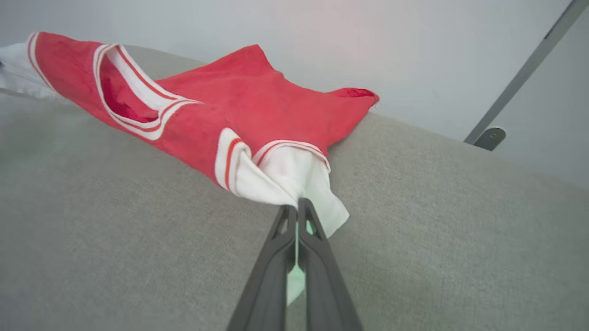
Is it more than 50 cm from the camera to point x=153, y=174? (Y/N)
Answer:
N
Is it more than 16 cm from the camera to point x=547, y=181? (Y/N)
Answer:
Y
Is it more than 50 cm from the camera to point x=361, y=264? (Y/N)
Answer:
N
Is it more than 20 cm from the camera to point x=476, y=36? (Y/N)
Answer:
Y
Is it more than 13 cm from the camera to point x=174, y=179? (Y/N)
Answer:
Y
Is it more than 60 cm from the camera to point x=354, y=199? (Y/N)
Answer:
N
